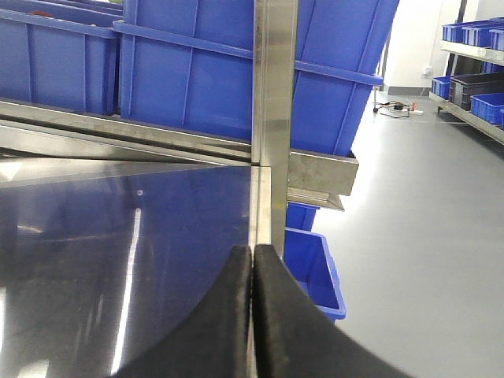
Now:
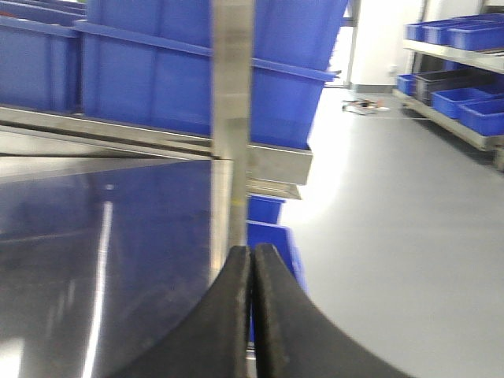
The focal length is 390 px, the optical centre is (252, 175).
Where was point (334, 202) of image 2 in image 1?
[366, 208]
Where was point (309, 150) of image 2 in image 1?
[353, 158]
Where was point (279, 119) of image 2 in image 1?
[320, 124]
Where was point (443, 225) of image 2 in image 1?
[483, 236]
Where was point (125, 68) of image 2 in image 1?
[163, 70]
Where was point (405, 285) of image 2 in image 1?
[443, 299]
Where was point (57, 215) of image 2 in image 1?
[95, 223]
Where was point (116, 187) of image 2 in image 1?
[152, 191]
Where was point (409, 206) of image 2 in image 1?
[446, 215]
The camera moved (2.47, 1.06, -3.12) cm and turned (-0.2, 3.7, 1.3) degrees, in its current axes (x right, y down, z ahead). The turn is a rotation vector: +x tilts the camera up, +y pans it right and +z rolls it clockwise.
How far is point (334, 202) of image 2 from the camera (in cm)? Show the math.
Same point in image 1: (366, 208)
Lens distortion: small
Without the rotation = (366, 208) rotated by (0.2, -3.7, -1.3) degrees = (340, 204)
Disparity in x = 340 - 334 = 6 px, too small to triangulate
Depth ≈ 231.1 cm
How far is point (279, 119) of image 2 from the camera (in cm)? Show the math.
Same point in image 1: (320, 124)
Lens distortion: small
Without the rotation = (320, 124) rotated by (0.2, -3.7, -1.3) degrees = (293, 122)
Disparity in x = 293 - 279 = 14 px
Pixels from centre = 293 - 252 = 41 px
Depth = (focal length * move right - pixels from centre * move ahead) / disparity = (390 * 2.47 - 41 * (-3.12)) / 14 = (963.3 - (-127.92)) / 14 = 1091.22 / 14 = 77.9 cm
